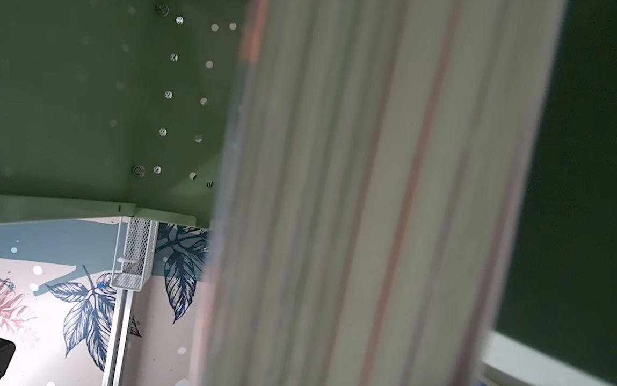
Between pixel (x=219, y=44) and pixel (x=137, y=360), the one lying at greater depth is pixel (x=137, y=360).
Pixel (x=172, y=197) is at a depth of 294 millimetres.
The camera sees pixel (x=130, y=255) at a depth of 607 millimetres.
The z-distance from the camera to pixel (x=78, y=379) is 638 millimetres.
Between pixel (x=130, y=255) and pixel (x=48, y=289), the distance is 191 millimetres.
The estimated depth of pixel (x=21, y=247) from the camera is 618 millimetres.
From the viewpoint of this photo, pixel (x=48, y=289) is 628 millimetres away.
The straight-line distance between pixel (x=219, y=44) and pixel (x=21, y=247) is 600 millimetres.
